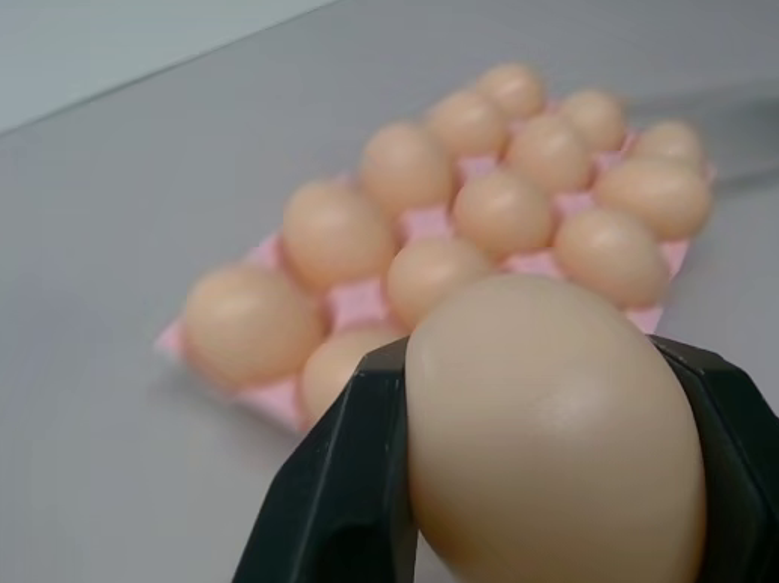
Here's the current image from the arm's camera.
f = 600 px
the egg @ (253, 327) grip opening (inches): 1.5
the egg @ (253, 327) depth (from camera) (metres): 0.168
